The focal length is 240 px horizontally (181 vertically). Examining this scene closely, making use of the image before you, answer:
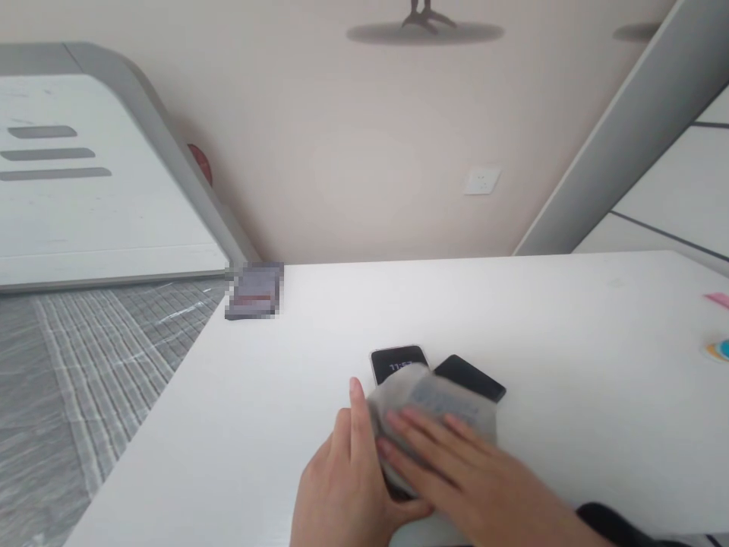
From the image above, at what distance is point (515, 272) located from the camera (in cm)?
42.4

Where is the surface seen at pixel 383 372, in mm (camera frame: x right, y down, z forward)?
(24, 163, 295)

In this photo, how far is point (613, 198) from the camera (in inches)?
24.36

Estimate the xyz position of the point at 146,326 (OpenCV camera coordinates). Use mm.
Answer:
(-534, 173, 605)

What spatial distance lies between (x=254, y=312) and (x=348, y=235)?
0.50 m

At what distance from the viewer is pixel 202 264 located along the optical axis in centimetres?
68.2

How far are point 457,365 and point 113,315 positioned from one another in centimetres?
84.9

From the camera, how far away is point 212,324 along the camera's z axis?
0.38m

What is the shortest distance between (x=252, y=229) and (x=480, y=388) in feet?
2.52

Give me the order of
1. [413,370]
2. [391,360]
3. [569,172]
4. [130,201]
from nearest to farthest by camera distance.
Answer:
[413,370], [391,360], [130,201], [569,172]

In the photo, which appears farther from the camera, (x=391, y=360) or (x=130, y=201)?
(x=130, y=201)

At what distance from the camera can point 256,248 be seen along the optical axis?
0.79 meters

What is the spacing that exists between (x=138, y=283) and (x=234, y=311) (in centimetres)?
59.3

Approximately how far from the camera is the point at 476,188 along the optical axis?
2.459 feet

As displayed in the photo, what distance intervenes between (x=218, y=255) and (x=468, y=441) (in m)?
0.72

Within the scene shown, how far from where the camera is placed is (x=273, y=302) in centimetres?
40.1

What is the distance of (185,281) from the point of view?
29.33 inches

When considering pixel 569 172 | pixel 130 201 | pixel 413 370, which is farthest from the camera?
pixel 569 172

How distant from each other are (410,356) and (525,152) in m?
0.86

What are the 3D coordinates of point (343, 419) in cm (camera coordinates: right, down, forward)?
(-1.9, 17.5, 21.4)

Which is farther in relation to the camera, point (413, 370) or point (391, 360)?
point (391, 360)

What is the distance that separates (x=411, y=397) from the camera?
25.2 centimetres
